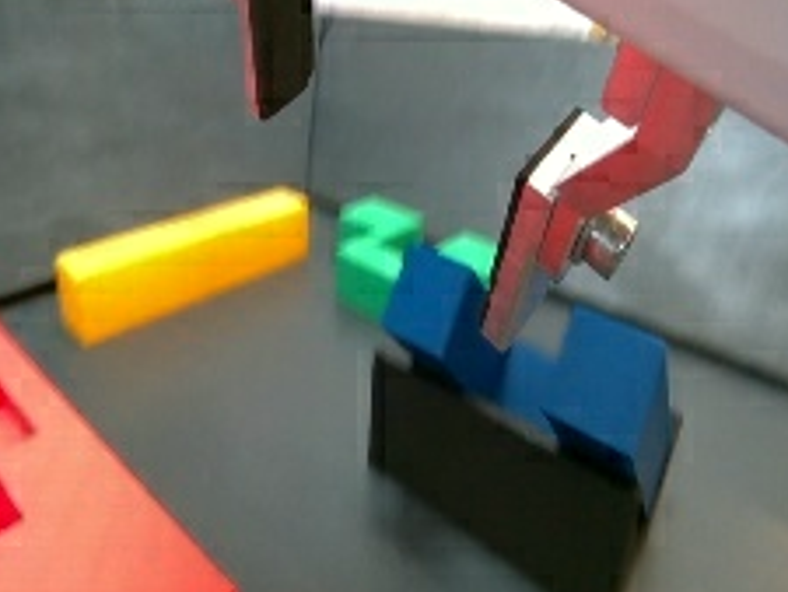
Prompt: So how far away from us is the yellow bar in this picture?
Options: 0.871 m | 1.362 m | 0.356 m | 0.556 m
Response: 0.356 m

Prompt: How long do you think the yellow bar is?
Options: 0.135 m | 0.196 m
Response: 0.196 m

